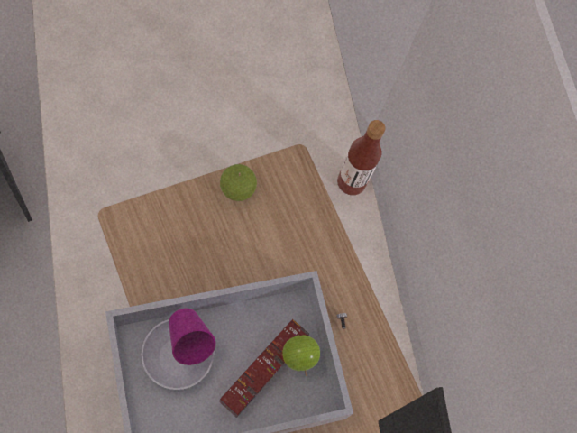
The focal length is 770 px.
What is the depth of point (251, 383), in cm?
135.1
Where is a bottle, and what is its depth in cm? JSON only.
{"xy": [361, 160], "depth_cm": 141.9}
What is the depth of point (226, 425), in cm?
135.6
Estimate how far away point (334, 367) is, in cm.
135.4
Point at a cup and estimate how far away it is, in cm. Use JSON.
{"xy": [193, 342], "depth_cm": 135.3}
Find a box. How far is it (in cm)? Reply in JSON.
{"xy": [260, 371], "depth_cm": 136.1}
